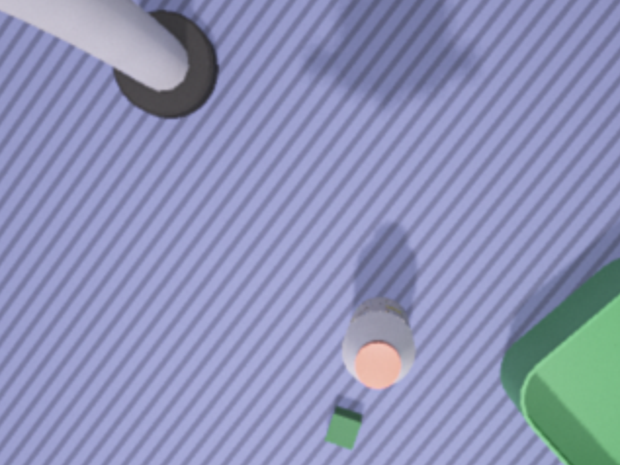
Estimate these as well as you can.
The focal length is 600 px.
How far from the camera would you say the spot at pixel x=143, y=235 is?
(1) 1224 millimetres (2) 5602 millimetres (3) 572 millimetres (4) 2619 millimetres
(3) 572 millimetres
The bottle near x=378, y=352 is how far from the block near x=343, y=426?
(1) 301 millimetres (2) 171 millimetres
(2) 171 millimetres
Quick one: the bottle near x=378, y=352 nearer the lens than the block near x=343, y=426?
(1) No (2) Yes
(2) Yes
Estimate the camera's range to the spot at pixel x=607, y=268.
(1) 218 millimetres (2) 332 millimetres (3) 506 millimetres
(3) 506 millimetres
